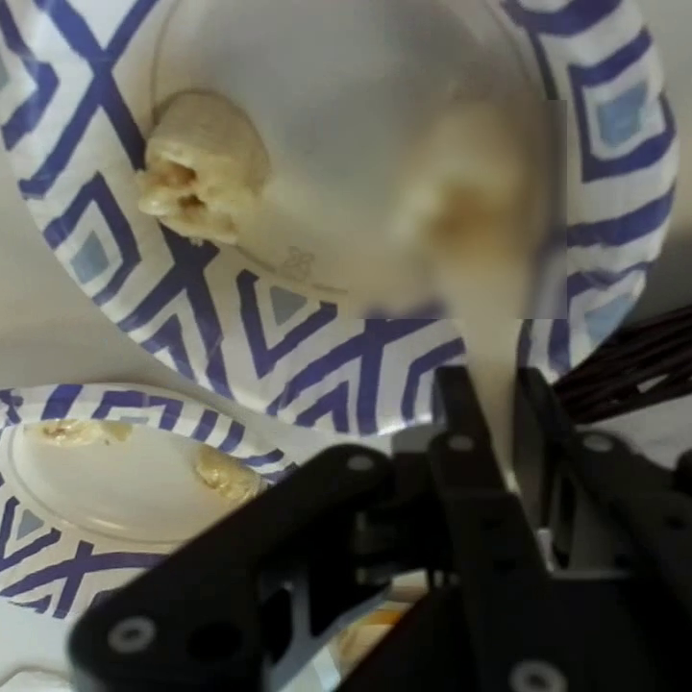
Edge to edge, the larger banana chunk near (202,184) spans 3.1 centimeters.
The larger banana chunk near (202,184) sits 17.9 centimeters from the camera.
